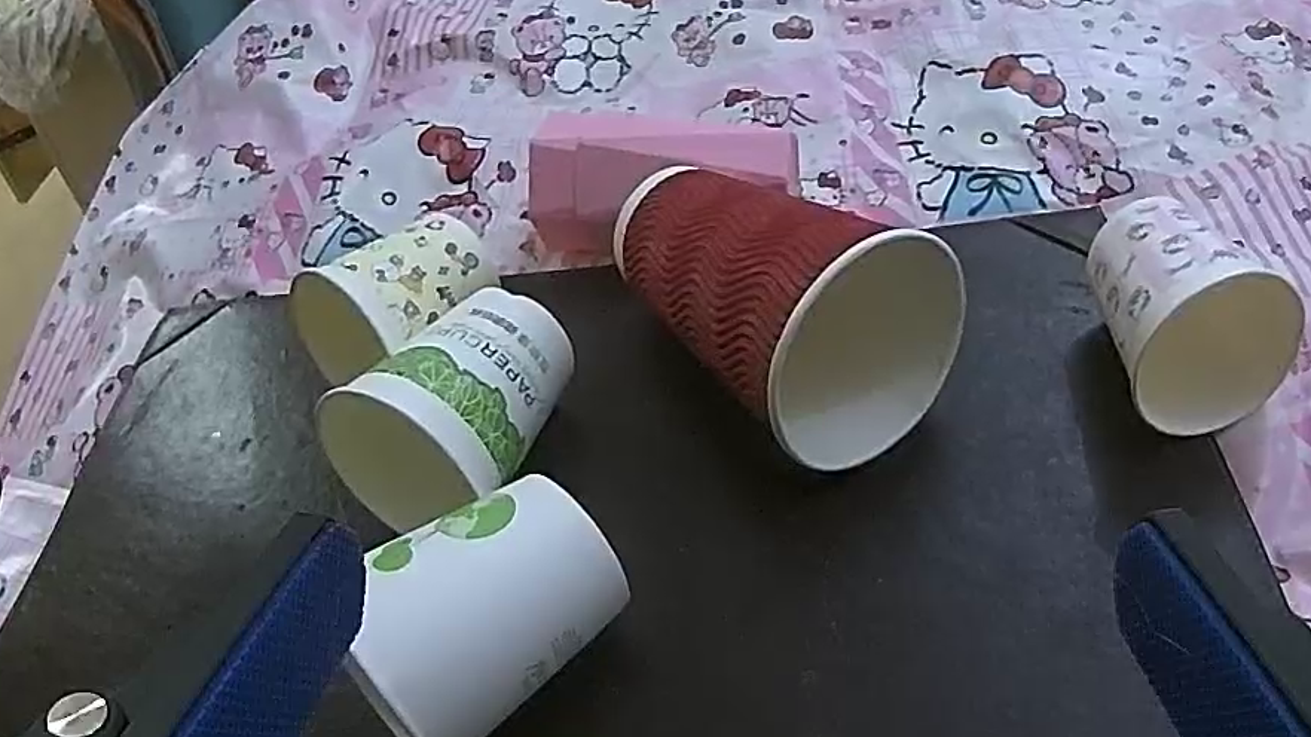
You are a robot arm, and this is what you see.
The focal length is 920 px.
Against the green-banded cup seen at x=449, y=410, in depth from the camera, the pink box seen at x=584, y=192 is farther.
Toward the pink box seen at x=584, y=192, the small white cup seen at x=1192, y=329 must move in the image in this vertical direction: up.
To reach the patterned cup seen at x=382, y=291, the red ribbed cup seen at x=791, y=314 would have to move horizontally in the image, toward the left.
Since the red ribbed cup seen at x=791, y=314 won't move, the green-banded cup seen at x=449, y=410 must go to the right in the image to meet it.
Compared with the pink box seen at x=584, y=192, the patterned cup seen at x=382, y=291 sits to the left in the photo.
Vertical direction in the photo, the green-banded cup seen at x=449, y=410 to the patterned cup seen at x=382, y=291: up.
